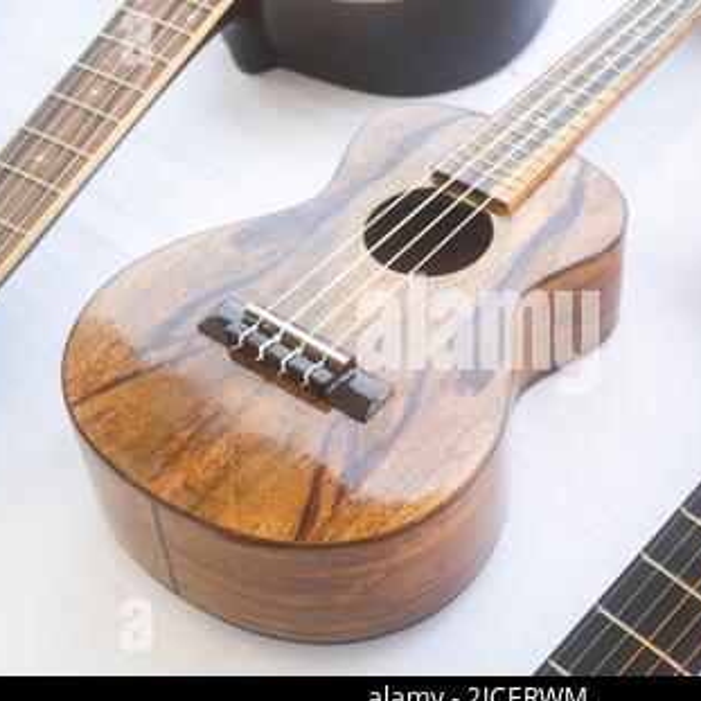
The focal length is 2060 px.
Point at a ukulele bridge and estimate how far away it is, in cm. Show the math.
Position in the image: (296, 359)
Opposite edges: (213, 314), (382, 404)
Apparent size = sqrt((382 - 213)**2 + (404 - 314)**2) = 191 px
Actual size ~ 8.5 cm
Depth = focal length * actual size / apparent size = 2060 * 8.5 / 191 = 91.7 cm
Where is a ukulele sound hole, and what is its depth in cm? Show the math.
Position in the image: (429, 233)
Opposite edges: (366, 233), (492, 235)
Apparent size = sqrt((492 - 366)**2 + (235 - 233)**2) = 126 px
Actual size ~ 6.1 cm
Depth = focal length * actual size / apparent size = 2060 * 6.1 / 126 = 99.7 cm
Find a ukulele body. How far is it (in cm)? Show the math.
Position in the image: (298, 458)
Opposite edges: (140, 562), (591, 170)
Apparent size = sqrt((591 - 140)**2 + (562 - 170)**2) = 598 px
Actual size ~ 26.2 cm
Depth = focal length * actual size / apparent size = 2060 * 26.2 / 598 = 90.3 cm
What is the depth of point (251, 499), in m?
0.870
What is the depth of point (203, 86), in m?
1.171
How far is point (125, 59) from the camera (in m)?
1.061
